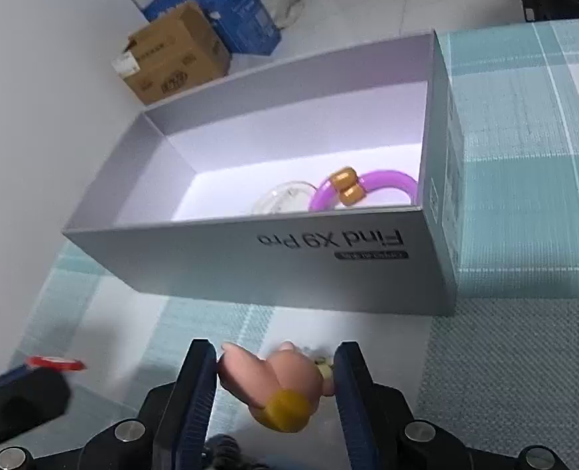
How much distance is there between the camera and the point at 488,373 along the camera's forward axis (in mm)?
122

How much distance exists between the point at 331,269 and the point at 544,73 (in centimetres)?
17.4

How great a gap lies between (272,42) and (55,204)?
902 millimetres

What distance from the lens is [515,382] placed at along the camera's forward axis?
0.378ft

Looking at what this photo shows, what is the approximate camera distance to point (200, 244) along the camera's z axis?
150 mm

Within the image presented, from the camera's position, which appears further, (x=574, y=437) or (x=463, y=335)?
(x=463, y=335)

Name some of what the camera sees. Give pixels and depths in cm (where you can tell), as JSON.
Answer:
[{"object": "purple bangle", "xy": [373, 187]}, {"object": "grey box", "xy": [286, 260], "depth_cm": 14.1}, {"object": "pink figurine", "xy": [276, 386], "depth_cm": 11.1}, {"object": "checked tablecloth", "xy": [565, 350], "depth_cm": 11.2}]

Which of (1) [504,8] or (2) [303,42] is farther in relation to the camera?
(2) [303,42]

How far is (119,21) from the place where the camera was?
1.097m

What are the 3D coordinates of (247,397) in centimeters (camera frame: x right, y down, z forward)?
(-1.2, 4.7, 11.1)

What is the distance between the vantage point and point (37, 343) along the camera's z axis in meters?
0.253

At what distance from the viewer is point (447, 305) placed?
0.445ft

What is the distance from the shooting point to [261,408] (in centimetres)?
11.0

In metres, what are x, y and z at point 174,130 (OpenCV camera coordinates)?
(-0.073, -0.066, 0.247)

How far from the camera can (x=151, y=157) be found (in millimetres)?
245

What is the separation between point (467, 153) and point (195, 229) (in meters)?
0.132

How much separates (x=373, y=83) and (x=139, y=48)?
3.344 ft

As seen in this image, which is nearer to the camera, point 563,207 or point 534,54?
point 563,207
